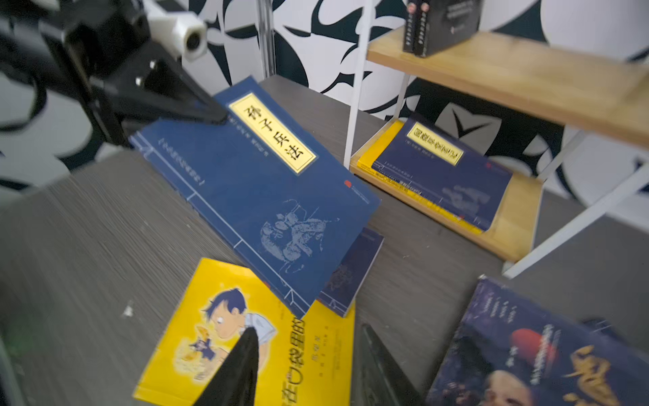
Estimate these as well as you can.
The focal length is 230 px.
Should the operator aim the camera further right or left to push the black wolf-eye book at (x=449, y=20) out of the frame sooner? Format: JSON
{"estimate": "left"}

If a laser pointer held at the yellow book at (x=228, y=302) put its dot on the black wolf-eye book at (x=449, y=20), in which direction across the image was it shining, left or right? Format: JSON
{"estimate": "right"}

If paint floods the photo upward from the bottom, does the black wolf-eye book at (x=449, y=20) stay clear of it longer than the yellow book at (x=228, y=302)? Format: JSON
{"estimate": "yes"}

Trimming the image upward from its lower edge, which of the yellow book at (x=228, y=302) or the black wolf-eye book at (x=449, y=20) is the last to be trimmed off? Format: JSON
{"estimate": "the black wolf-eye book"}

